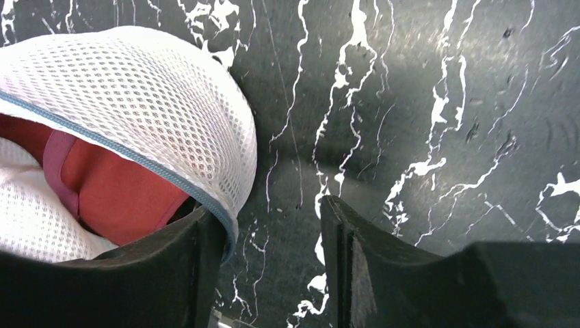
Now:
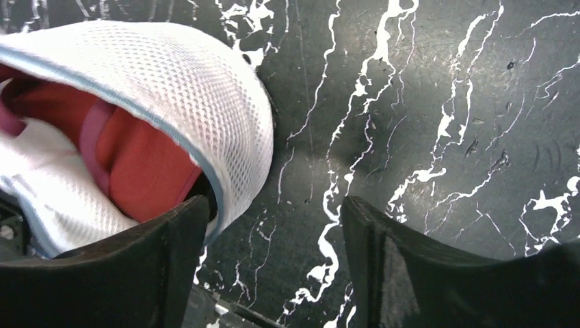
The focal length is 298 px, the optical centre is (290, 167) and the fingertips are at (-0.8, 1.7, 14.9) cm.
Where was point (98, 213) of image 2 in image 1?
[66, 234]
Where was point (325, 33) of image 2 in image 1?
[296, 22]
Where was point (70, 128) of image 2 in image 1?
[31, 144]
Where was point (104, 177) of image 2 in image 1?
[72, 197]
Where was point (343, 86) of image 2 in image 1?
[322, 78]
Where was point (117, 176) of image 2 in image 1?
[87, 197]
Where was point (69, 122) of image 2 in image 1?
[31, 139]
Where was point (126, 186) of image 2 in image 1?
[98, 208]
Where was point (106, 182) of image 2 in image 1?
[74, 203]
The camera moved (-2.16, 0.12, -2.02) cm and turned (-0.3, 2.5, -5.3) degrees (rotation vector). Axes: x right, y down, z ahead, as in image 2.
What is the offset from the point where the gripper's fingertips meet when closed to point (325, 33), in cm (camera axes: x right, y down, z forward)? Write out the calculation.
Match in image 1: (296, 22)
Lens distortion: small
Without the rotation = (296, 22) rotated by (0.3, -2.5, 5.3) degrees = (296, 21)
Disparity in x = 296 - 325 = -29 px
Pixels from centre = 296 - 290 = 6 px
Depth = (focal length * move right - pixels from centre * move ahead) / disparity = (298 * (-2.16) - 6 * (-2.02)) / (-29) = (-643.68 - (-12.12)) / (-29) = -631.56 / (-29) = 21.8 cm
Right of the camera = (x - centre x) * depth / focal length = (325 - 290) * 21.8 / 298 = 2.6 cm
Down from the camera = (y - centre y) * depth / focal length = (33 - 167) * 21.8 / 298 = -9.8 cm
Offset = (right, down, depth) - fingertips = (2.6, -9.8, 21.8) - (-0.8, 1.7, 14.9) = (3.4, -11.5, 6.9) cm
Would the fingertips close on that exact spot? no
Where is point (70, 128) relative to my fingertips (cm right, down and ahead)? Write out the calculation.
Match in image 1: (31, 144)
Lens distortion: small
Without the rotation = (31, 144) rotated by (0.3, -2.5, 5.3) degrees = (11, 116)
Disparity in x = 11 - 70 = -59 px
Pixels from centre = 11 - 290 = -279 px
Depth = (focal length * move right - pixels from centre * move ahead) / disparity = (298 * (-2.16) - (-279) * (-2.02)) / (-59) = (-643.68 - 563.58) / (-59) = -1207.26 / (-59) = 20.5 cm
Right of the camera ~ -15.4 cm
Down from the camera ~ -2.7 cm
Offset = (right, down, depth) - fingertips = (-15.4, -2.7, 20.5) - (-0.8, 1.7, 14.9) = (-14.6, -4.4, 5.6) cm
Would the fingertips close on that exact spot? no
